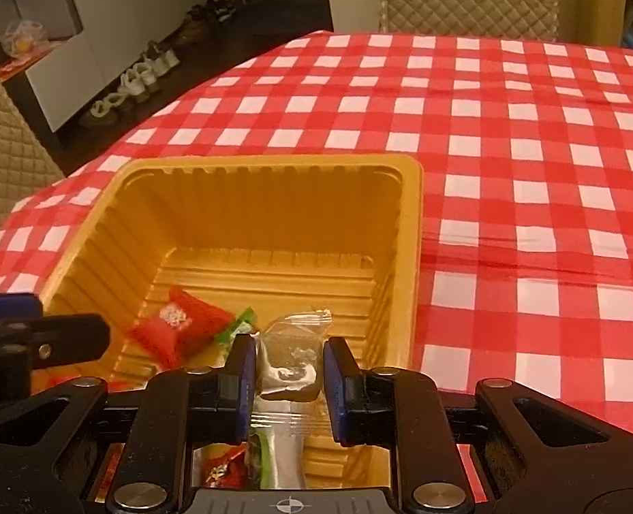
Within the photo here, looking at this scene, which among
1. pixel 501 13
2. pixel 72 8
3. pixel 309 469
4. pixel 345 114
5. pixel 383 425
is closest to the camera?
pixel 383 425

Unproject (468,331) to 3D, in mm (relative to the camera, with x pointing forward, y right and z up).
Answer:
(298, 92, -46)

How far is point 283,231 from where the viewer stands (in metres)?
0.355

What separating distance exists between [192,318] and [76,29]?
2.197 meters

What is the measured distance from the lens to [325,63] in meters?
0.577

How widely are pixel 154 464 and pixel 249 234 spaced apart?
0.995ft

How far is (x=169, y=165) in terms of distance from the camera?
0.348m

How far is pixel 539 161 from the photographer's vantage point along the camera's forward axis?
15.73 inches

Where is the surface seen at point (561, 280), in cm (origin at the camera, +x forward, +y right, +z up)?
(31.1, 16.3, -1.8)

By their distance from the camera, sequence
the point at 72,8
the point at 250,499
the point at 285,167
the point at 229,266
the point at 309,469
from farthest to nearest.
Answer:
the point at 72,8 > the point at 229,266 > the point at 285,167 > the point at 309,469 > the point at 250,499

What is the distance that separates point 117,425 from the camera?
0.084 metres

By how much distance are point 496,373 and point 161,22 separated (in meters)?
2.786

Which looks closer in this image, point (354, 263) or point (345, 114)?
point (354, 263)

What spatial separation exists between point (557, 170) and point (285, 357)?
0.341 meters

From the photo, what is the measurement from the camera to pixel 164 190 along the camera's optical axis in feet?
1.171

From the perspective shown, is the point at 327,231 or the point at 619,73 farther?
the point at 619,73

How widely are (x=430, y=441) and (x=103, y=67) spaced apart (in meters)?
2.530

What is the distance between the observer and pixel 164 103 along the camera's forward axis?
2217 millimetres

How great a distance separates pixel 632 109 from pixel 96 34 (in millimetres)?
2320

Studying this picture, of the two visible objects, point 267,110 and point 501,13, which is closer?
point 267,110

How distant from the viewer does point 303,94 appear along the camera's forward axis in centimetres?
52.0

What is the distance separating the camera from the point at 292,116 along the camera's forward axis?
19.48 inches

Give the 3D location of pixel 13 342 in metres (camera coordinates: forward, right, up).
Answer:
(0.141, -0.096, -0.029)
